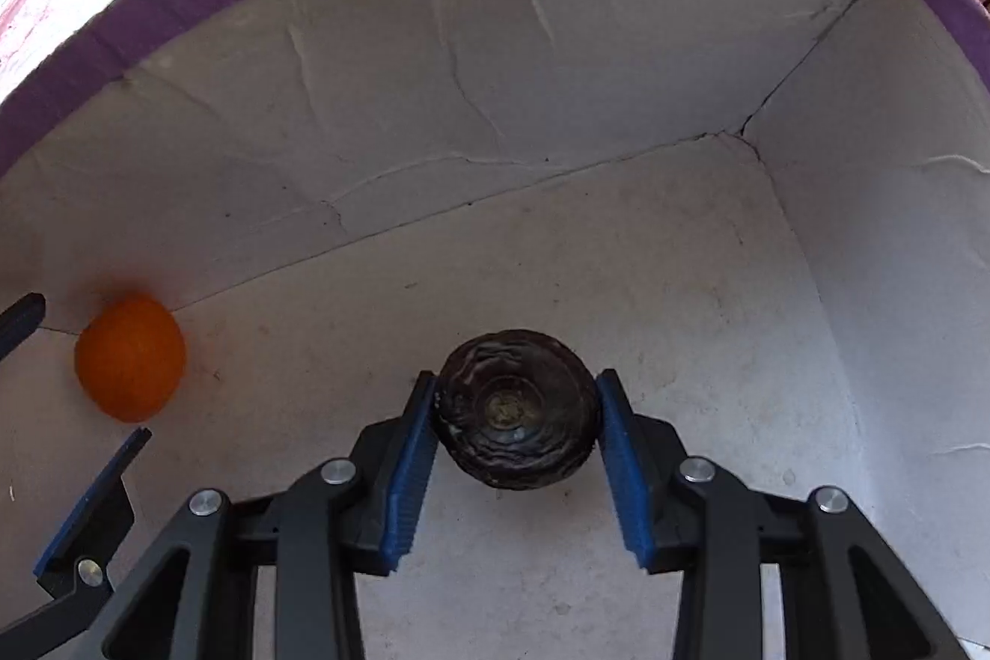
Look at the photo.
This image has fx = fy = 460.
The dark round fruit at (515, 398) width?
Probably around 0.038m.

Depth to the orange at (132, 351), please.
It's roughly 0.103m from the lens.

